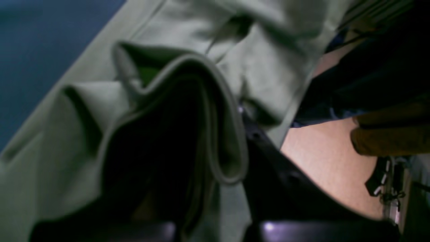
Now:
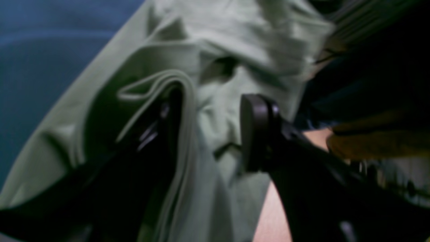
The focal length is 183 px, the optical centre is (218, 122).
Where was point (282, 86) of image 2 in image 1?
[298, 50]
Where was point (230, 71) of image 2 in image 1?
[245, 31]
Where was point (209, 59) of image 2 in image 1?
[224, 17]
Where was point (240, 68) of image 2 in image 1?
[255, 27]
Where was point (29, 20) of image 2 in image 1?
out of view
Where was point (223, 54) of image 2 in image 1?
[239, 13]
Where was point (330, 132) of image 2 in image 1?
[355, 125]
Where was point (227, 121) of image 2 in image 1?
[240, 76]
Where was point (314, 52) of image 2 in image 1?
[337, 19]
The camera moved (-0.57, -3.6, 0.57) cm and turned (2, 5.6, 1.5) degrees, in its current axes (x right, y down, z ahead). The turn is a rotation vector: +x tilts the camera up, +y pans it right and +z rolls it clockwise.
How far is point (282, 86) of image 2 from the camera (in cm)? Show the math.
Match in image 1: (298, 50)
Lens distortion: small
Without the rotation = (298, 50) rotated by (-2, -5.6, -1.5) degrees = (275, 58)
Disparity in y = 58 - 86 = -28 px
Pixels from centre = 58 - 122 = -64 px
Depth = (focal length × move down - pixels from centre × move ahead) / disparity = (183 × (-3.6) - (-64) × 0.57) / (-28) = (-658.8 - (-36.48)) / (-28) = -622.32 / (-28) = 22.2 cm
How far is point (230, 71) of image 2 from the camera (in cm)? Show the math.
Match in image 1: (245, 31)
Lens distortion: small
Without the rotation = (245, 31) rotated by (-2, -5.6, -1.5) degrees = (224, 39)
Disparity in y = 39 - 71 = -32 px
Pixels from centre = 39 - 122 = -83 px
Depth = (focal length × move down - pixels from centre × move ahead) / disparity = (183 × (-3.6) - (-83) × 0.57) / (-32) = (-658.8 - (-47.31)) / (-32) = -611.49 / (-32) = 19.1 cm
